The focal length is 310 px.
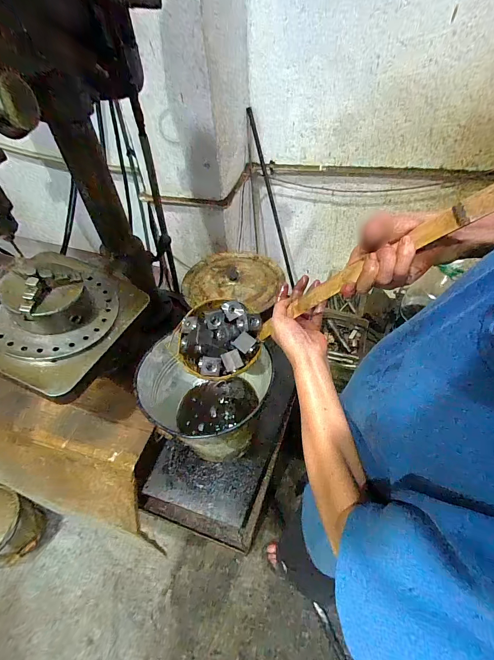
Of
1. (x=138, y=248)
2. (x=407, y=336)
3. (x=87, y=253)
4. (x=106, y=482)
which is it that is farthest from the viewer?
(x=87, y=253)

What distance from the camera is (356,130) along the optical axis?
3.618 ft

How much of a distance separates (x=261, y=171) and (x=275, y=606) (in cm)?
160.4

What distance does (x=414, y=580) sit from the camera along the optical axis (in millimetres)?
178

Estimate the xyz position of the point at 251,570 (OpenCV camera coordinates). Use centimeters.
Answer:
(1.7, 86.3, 103.9)

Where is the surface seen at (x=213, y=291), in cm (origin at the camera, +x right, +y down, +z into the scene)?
(-8.2, -8.9, 76.5)

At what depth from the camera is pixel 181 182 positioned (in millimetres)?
1136

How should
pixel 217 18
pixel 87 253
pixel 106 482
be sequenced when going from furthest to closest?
pixel 87 253 > pixel 217 18 > pixel 106 482

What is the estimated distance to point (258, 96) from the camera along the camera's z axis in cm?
107.9

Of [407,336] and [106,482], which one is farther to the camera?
[106,482]

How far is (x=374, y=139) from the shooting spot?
1065 millimetres

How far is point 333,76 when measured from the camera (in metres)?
0.991

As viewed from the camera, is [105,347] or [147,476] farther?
[147,476]

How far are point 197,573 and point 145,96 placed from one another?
1.553m

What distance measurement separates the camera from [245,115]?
1.127 meters

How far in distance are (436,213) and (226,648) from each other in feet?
4.406

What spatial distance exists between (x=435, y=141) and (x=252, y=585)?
64.10 inches

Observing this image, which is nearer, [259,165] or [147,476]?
[147,476]

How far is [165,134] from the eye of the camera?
1018 millimetres

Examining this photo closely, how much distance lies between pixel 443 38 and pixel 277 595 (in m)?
1.768

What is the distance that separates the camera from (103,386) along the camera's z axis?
2.318 feet

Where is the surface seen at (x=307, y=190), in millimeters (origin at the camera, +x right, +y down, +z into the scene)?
(249, -556, 1267)

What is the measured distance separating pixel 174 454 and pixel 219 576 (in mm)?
707
